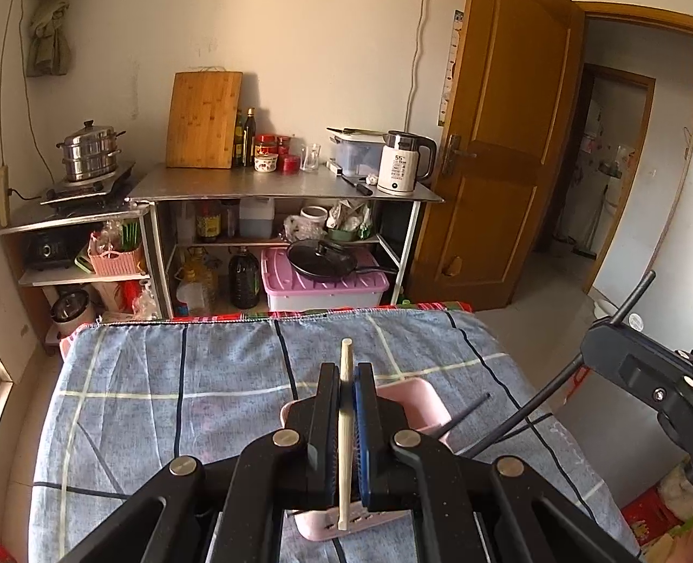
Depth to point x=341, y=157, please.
approx. 1.391 meters
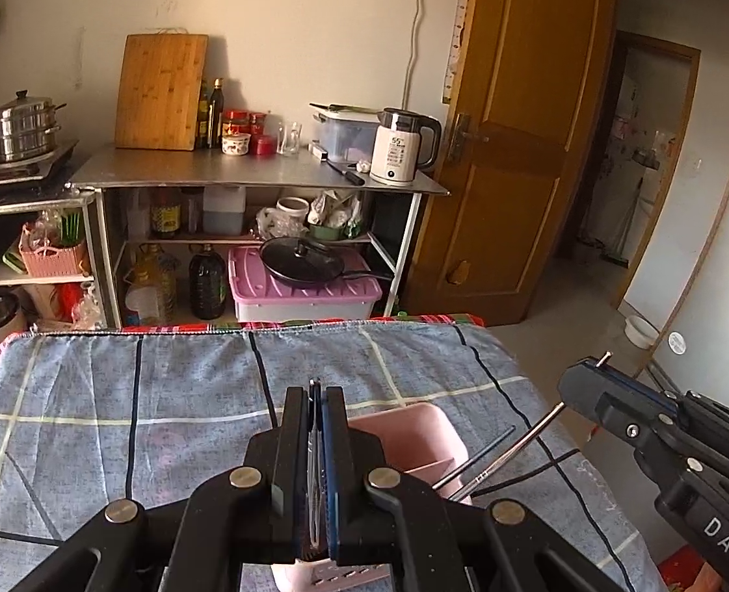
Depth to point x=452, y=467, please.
approx. 0.301 meters
